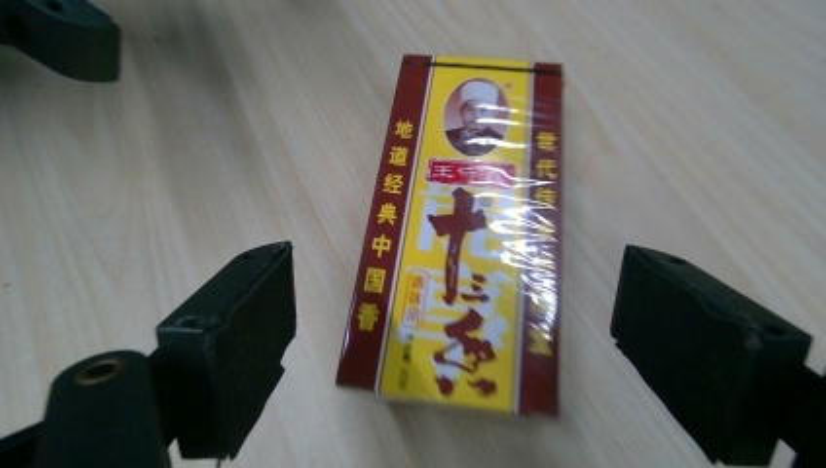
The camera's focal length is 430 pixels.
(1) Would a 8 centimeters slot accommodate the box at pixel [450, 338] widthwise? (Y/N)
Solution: Y.
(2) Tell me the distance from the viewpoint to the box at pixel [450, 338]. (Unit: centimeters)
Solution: The box at pixel [450, 338] sits about 11 centimeters away.
